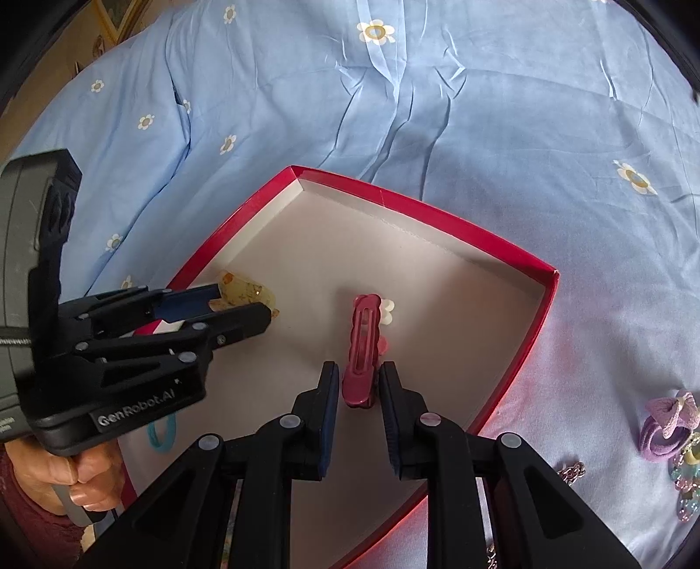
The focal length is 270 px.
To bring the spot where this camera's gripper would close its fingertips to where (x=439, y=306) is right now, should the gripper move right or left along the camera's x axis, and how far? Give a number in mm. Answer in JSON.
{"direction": "right", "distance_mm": 43}

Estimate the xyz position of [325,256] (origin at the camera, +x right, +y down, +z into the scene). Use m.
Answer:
(-0.021, -0.029, 0.177)

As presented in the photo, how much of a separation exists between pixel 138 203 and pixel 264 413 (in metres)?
0.62

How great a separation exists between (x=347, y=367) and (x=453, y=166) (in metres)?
0.17

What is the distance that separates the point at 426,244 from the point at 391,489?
0.444 feet

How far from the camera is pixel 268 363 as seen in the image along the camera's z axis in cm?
14.9

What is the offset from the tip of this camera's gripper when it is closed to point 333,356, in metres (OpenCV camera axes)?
(-0.013, -0.006, 0.012)

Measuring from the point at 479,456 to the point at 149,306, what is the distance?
180mm

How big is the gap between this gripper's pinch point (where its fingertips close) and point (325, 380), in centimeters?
3.0

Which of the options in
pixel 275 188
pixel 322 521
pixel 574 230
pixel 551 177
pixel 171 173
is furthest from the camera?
pixel 171 173

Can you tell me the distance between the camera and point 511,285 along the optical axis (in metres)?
0.13

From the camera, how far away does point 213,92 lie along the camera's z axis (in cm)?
38.7

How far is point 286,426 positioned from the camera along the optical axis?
0.245ft

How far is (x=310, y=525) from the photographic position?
9.5 centimetres

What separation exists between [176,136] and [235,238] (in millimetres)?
567

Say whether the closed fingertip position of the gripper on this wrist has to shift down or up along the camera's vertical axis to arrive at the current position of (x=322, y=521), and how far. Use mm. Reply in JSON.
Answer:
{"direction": "down", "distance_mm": 70}

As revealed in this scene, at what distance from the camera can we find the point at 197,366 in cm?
8.5

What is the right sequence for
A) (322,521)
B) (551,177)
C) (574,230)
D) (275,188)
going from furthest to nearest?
(275,188) > (551,177) > (574,230) > (322,521)

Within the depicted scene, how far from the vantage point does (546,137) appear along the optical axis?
0.548ft

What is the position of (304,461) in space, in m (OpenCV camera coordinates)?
(-0.014, 0.046, 0.065)

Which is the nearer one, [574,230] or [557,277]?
[557,277]

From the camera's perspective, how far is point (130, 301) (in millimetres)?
118

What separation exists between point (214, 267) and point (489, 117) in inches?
11.71

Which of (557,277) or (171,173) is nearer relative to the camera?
(557,277)

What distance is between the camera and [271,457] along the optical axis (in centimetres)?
6.1

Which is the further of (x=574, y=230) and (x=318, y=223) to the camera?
(x=318, y=223)

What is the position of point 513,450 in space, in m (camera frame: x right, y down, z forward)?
(0.047, 0.045, 0.061)
